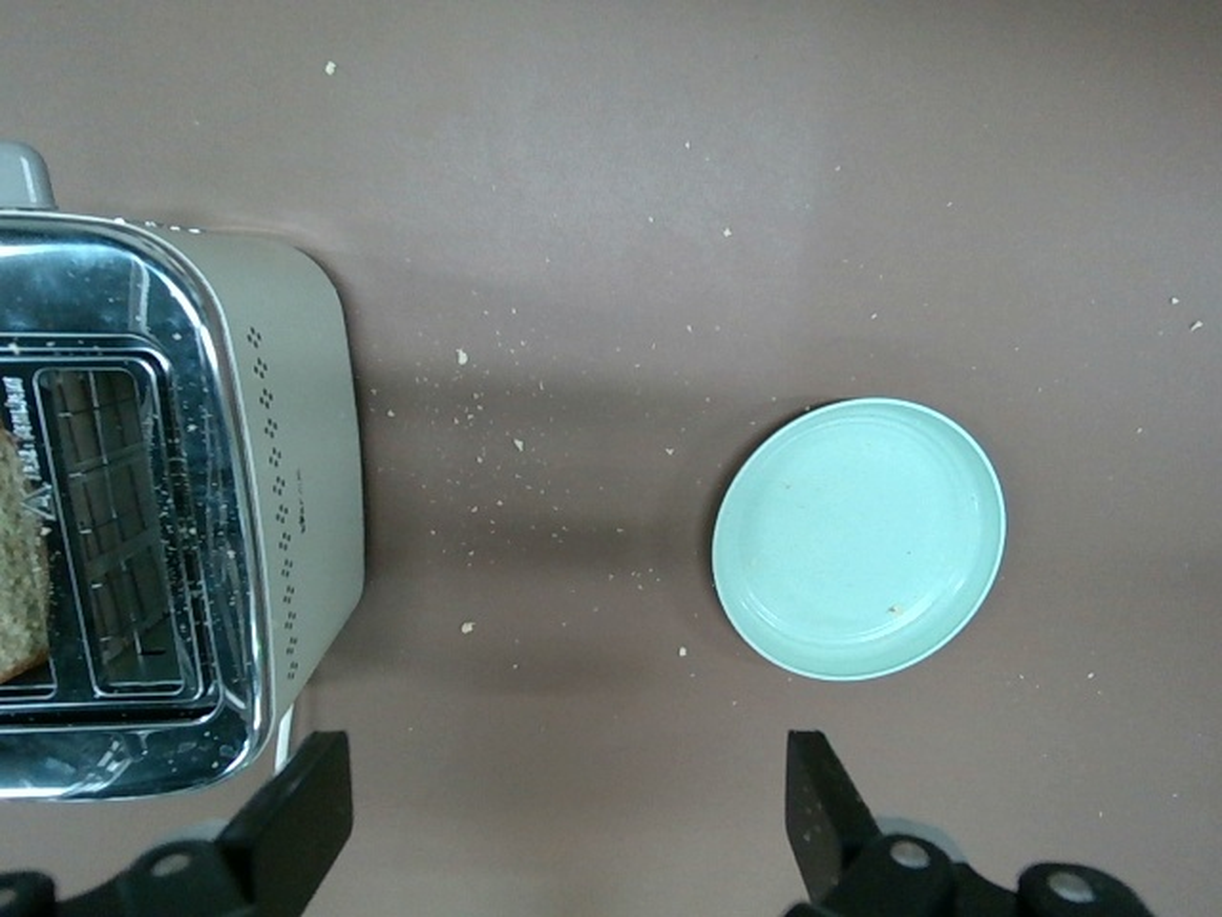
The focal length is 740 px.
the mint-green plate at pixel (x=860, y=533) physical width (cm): 20.1
